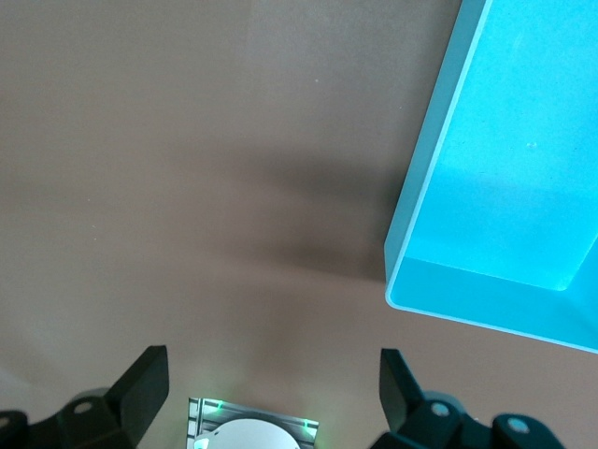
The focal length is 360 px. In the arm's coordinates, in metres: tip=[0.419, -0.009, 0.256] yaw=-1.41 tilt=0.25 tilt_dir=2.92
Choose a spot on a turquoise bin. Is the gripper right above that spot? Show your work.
Turquoise bin: at (491, 247)
Spot straight below the gripper: (310, 201)
Gap right in the image ≈ 0.204 m
Gap up in the image ≈ -0.051 m
Image right, in the arm's axes = (cos(yaw), sin(yaw)) = (cos(-1.41), sin(-1.41)) = (0.160, -0.987)
Image up, in the arm's axes = (-sin(yaw), cos(yaw)) = (0.987, 0.160)
Move = gap right × image right + gap up × image up = 0.204 × (0.160, -0.987) + (-0.051) × (0.987, 0.160) = (-0.018, -0.210) m
New position = tip + move = (0.419, -0.009) + (-0.018, -0.210) = (0.401, -0.219) m
Length of the move = √((-0.018)² + (-0.210)²) = 0.211 m
Lined up (within 0.02 m)? 0.211 ≥ 0.02, so no
